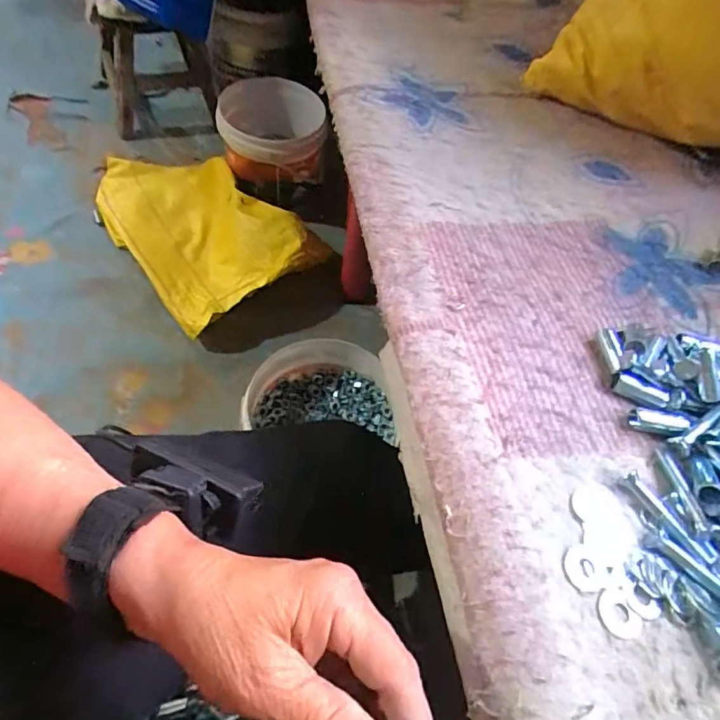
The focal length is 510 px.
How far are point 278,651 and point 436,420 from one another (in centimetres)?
15.4

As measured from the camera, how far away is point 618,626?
254 millimetres

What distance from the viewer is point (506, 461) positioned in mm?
285

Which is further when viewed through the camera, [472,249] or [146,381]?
[146,381]

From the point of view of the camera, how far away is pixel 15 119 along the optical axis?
1.106m

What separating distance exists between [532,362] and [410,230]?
137mm

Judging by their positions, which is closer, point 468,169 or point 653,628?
point 653,628

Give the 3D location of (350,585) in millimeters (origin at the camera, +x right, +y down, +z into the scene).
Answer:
(-4, 91, 206)

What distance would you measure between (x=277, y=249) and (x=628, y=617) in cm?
75.1

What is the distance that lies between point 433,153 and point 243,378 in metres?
0.525

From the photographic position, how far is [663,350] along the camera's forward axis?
34.0 cm

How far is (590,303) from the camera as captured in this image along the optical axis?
1.227ft

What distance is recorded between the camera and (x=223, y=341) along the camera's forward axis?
0.914 m

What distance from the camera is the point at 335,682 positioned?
0.196 metres

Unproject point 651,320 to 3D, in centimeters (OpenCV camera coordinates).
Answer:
(21.1, -2.8, 36.8)

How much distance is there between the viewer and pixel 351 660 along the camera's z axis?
0.640 ft

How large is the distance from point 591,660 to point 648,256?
0.996ft

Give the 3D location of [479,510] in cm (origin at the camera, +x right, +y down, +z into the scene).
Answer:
(6.4, 8.0, 27.2)

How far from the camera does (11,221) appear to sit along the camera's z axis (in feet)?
3.158

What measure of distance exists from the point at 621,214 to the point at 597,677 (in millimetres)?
348

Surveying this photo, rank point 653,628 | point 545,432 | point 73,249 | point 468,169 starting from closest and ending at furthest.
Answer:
point 653,628 → point 545,432 → point 468,169 → point 73,249

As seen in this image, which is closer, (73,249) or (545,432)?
(545,432)

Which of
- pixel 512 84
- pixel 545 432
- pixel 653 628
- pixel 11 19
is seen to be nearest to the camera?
pixel 653 628
